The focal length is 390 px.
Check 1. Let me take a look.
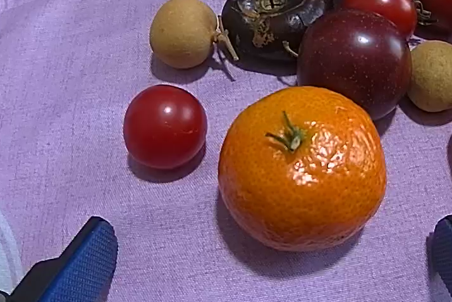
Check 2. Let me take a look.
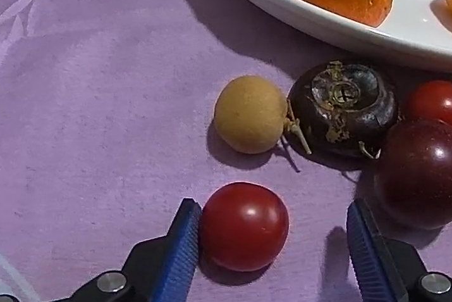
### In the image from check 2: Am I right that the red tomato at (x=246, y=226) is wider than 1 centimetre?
Yes.

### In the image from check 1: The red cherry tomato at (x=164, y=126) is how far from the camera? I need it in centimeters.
11.3 centimetres.

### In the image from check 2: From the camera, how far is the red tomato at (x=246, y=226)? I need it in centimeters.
10.7 centimetres.

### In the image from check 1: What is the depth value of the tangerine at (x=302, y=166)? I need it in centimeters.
8.8 centimetres.

